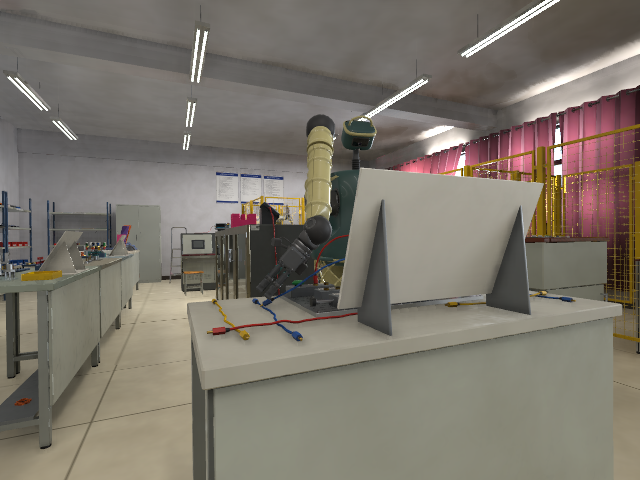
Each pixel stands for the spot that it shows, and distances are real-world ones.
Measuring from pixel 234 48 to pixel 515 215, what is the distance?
14.390 ft

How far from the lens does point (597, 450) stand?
3.258 feet

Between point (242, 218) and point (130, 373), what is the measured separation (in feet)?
7.045

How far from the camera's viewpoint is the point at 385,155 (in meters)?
9.820

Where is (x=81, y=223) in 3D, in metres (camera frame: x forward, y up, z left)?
(7.693, 0.375, 5.422)

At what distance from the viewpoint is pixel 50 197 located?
7464 mm

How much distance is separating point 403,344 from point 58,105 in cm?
752.0

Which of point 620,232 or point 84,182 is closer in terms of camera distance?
point 620,232

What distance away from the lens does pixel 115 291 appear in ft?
11.407

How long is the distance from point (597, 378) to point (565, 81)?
19.544 feet

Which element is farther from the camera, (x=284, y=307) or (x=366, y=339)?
(x=284, y=307)

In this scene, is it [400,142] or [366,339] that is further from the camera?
[400,142]

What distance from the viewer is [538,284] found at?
212.4 centimetres

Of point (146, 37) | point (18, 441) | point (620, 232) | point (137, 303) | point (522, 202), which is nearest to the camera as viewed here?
point (522, 202)

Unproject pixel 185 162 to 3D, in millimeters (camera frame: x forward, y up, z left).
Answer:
(8521, 1951, 3387)

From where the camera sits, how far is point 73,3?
342.1 cm

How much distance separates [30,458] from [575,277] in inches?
125.35

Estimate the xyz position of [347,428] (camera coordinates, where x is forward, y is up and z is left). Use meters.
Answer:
(0.661, -0.368, -0.054)

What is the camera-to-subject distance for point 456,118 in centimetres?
603.8

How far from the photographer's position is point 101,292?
2799mm

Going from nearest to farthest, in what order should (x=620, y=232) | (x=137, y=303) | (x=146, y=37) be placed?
(x=146, y=37)
(x=620, y=232)
(x=137, y=303)

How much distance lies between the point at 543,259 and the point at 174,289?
6409 millimetres

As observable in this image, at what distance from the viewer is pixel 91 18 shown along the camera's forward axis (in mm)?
3655
